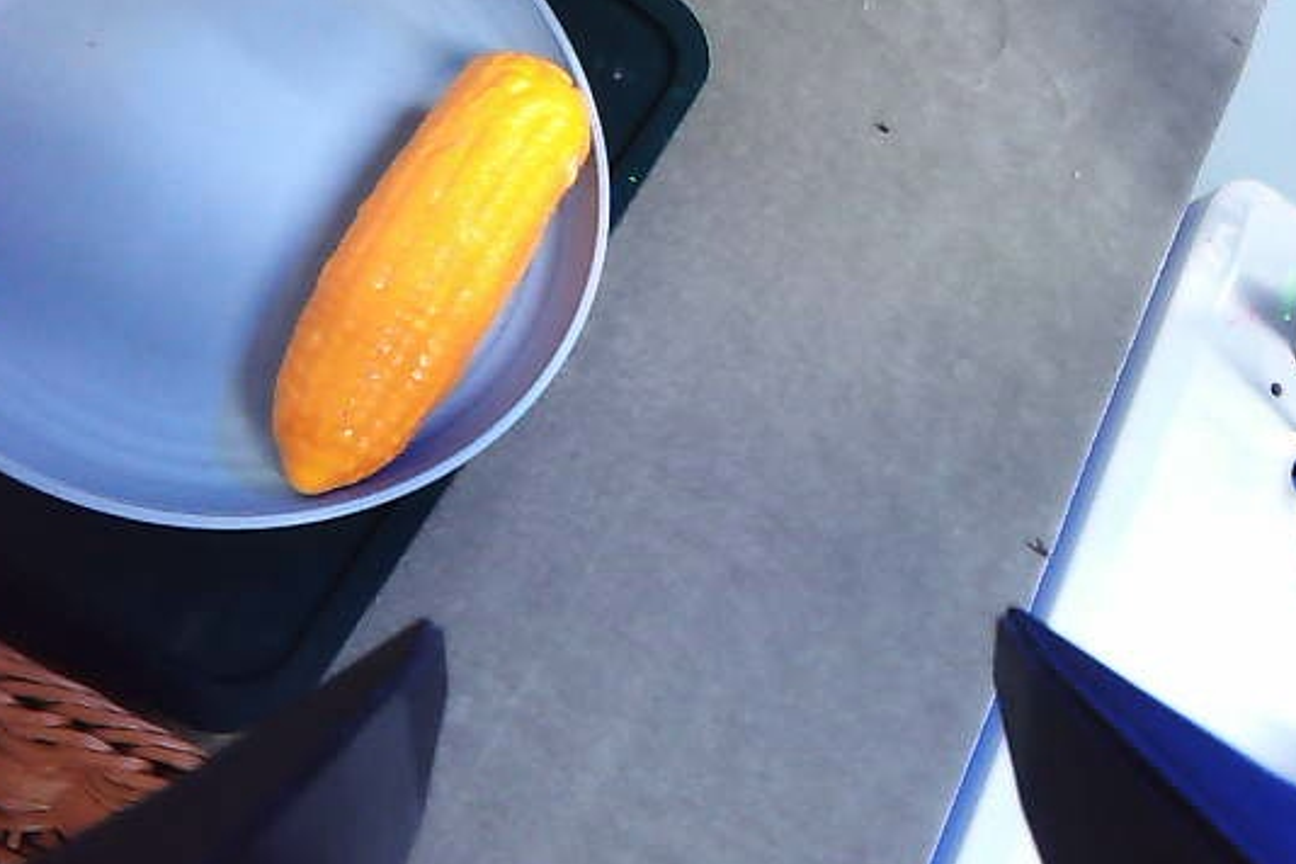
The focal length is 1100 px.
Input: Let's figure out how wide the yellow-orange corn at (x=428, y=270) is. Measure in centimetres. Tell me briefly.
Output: For the yellow-orange corn at (x=428, y=270), the width is 4.5 centimetres.
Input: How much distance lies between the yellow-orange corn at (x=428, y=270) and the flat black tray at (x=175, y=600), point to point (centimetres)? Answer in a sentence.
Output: The vector from the yellow-orange corn at (x=428, y=270) to the flat black tray at (x=175, y=600) has a length of 11.1 centimetres.
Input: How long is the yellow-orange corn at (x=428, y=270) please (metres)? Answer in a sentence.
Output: The length of the yellow-orange corn at (x=428, y=270) is about 0.139 metres.
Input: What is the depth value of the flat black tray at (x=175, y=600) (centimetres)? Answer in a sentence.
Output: Along the camera's viewing axis, the flat black tray at (x=175, y=600) is 29.5 centimetres out.
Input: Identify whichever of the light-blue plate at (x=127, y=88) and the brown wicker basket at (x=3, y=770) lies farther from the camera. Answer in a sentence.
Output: In this photo, of the light-blue plate at (x=127, y=88) and the brown wicker basket at (x=3, y=770), the more distant one is the light-blue plate.
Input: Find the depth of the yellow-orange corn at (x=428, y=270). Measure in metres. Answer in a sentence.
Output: From the viewpoint of this photo, the yellow-orange corn at (x=428, y=270) is 0.294 metres away.
